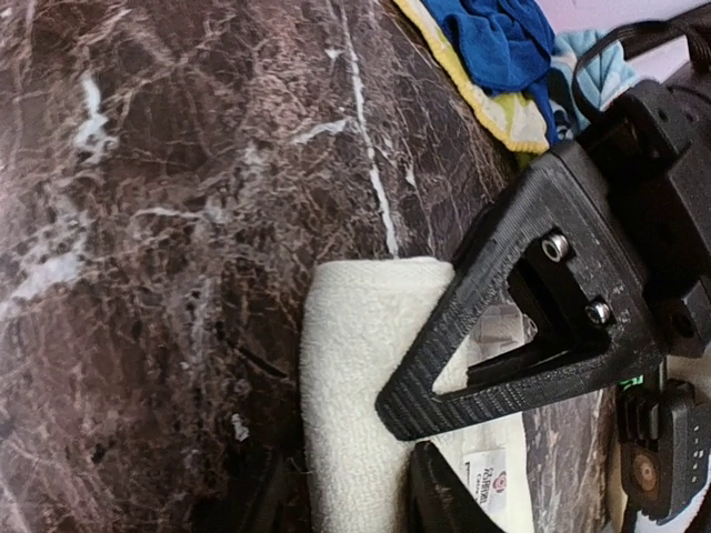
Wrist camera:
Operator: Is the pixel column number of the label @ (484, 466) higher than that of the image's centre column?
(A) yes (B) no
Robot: A
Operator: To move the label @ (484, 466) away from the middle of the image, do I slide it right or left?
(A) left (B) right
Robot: B
